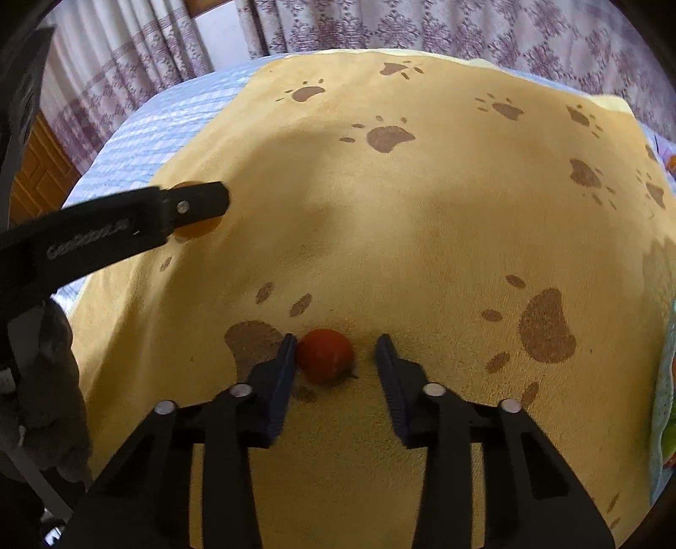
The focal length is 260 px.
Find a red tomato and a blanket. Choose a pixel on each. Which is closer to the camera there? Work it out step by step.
Red tomato: at (325, 355), depth ~ 11.0 cm
Blanket: at (477, 214), depth ~ 14.4 cm
Comparison: 11.0 < 14.4
Closer: red tomato
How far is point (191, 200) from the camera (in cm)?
10.2
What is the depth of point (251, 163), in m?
0.203
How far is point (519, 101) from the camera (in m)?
0.201
